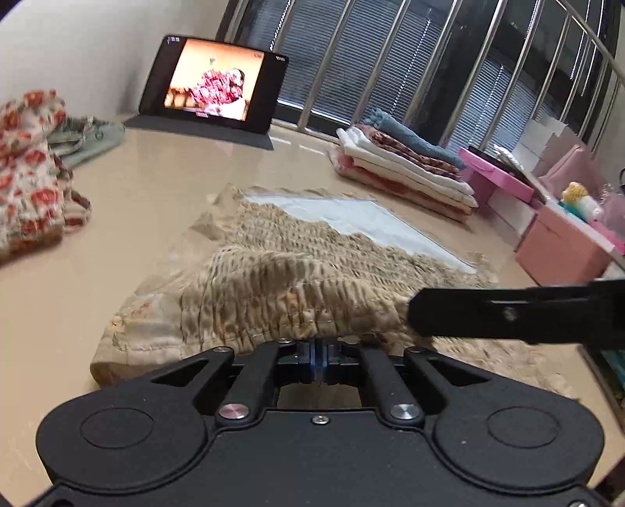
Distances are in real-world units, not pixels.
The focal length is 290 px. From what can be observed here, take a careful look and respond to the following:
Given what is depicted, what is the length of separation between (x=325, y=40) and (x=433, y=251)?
2.150ft

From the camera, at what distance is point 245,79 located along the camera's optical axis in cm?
51.9

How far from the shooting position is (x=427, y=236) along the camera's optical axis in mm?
393

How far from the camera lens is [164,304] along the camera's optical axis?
0.383 ft

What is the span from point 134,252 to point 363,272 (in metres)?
0.186

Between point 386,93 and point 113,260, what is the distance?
0.793m

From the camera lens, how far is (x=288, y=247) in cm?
24.2

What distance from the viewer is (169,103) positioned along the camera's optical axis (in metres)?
0.479

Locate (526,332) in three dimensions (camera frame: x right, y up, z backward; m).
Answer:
(0.066, -0.025, -0.074)

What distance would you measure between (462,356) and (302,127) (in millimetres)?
692

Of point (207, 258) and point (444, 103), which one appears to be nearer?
point (207, 258)

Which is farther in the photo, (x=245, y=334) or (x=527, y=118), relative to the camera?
(x=527, y=118)

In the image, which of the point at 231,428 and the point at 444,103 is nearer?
the point at 231,428

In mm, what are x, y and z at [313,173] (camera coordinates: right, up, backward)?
(-12, 132, -450)

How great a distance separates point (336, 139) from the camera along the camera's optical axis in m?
0.736

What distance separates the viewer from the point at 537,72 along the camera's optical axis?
611 mm

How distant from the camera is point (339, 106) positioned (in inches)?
28.73

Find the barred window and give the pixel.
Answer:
(390, 66)
